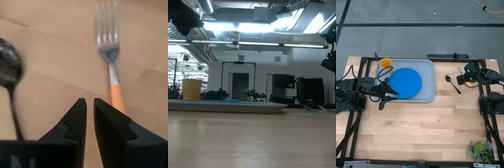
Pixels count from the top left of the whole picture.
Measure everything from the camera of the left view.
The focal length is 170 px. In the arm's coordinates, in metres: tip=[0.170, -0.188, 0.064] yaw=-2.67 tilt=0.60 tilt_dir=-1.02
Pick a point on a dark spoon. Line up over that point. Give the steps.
Dark spoon: pixel (6, 70)
Spot straight below the gripper: (84, 114)
Offset right in the image ≈ -0.085 m
Offset up in the image ≈ 0.047 m
Image right, in the arm's axes = (cos(yaw), sin(yaw)) = (cos(-2.67), sin(-2.67)) = (-0.891, -0.454)
Image up, in the arm's axes = (-sin(yaw), cos(yaw)) = (0.454, -0.891)
Move = offset right × image right + offset up × image up = -0.085 × (-0.891, -0.454) + 0.047 × (0.454, -0.891) = (0.097, -0.003) m
New position = tip + move = (0.170, -0.188) + (0.097, -0.003) = (0.267, -0.191) m
Distance to move = √(0.097² + (-0.003)²) = 0.097 m
Already lined up (within 0.02 m)? 0.097 ≥ 0.02, so no
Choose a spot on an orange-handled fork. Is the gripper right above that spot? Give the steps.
Orange-handled fork: pixel (111, 55)
Spot straight below the gripper: (84, 114)
Offset right in the image ≈ 0.032 m
Offset up in the image ≈ 0.068 m
Image right, in the arm's axes = (cos(yaw), sin(yaw)) = (cos(-2.67), sin(-2.67)) = (-0.891, -0.454)
Image up, in the arm's axes = (-sin(yaw), cos(yaw)) = (0.454, -0.891)
Move = offset right × image right + offset up × image up = 0.032 × (-0.891, -0.454) + 0.068 × (0.454, -0.891) = (0.002, -0.075) m
New position = tip + move = (0.170, -0.188) + (0.002, -0.075) = (0.172, -0.263) m
Distance to move = √(0.002² + (-0.075)²) = 0.075 m
Lined up (within 0.02 m)? 0.075 ≥ 0.02, so no
